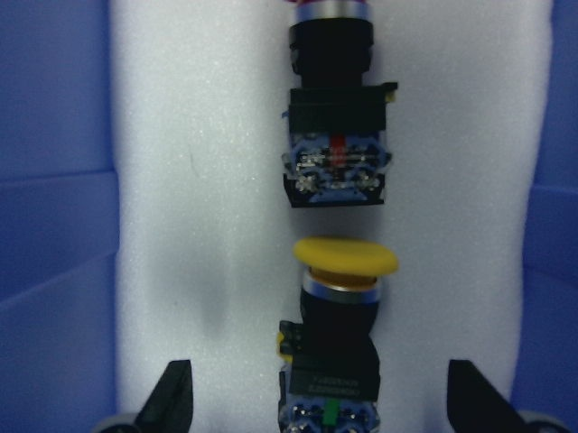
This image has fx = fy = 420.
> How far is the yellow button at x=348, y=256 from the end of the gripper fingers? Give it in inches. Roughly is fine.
2 in
